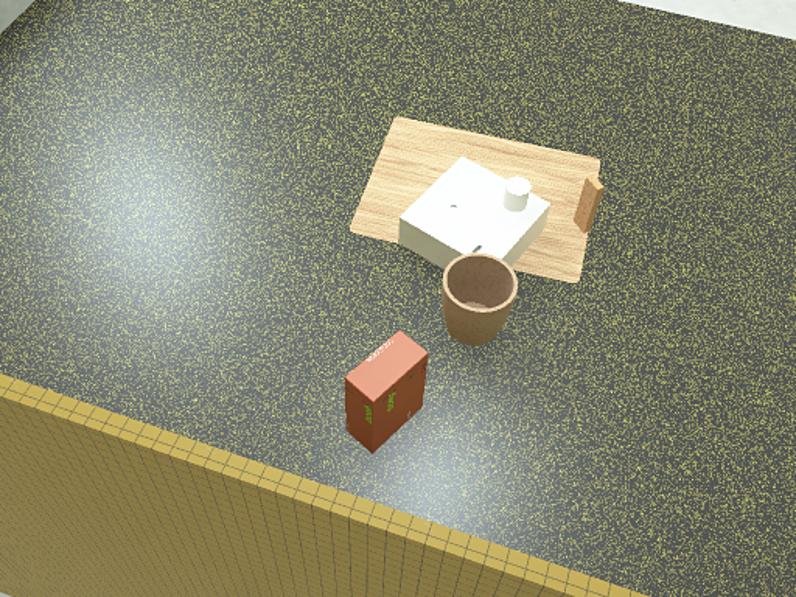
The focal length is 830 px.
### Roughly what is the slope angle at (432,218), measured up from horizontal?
~0 degrees

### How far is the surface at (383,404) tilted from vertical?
~1 degree

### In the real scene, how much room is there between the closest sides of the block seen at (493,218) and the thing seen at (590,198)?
~46 mm

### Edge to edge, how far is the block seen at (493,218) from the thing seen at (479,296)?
~7 mm

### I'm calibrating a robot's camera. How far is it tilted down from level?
~53 degrees

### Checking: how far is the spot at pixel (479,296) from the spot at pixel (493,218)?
~112 mm

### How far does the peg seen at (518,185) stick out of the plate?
~34 mm

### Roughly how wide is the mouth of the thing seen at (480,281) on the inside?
~82 mm

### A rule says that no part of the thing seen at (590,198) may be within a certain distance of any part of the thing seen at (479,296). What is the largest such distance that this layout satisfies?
~185 mm

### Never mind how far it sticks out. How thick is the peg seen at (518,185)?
~34 mm

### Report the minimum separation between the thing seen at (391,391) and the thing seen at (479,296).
~92 mm

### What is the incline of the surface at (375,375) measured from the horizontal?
~0 degrees

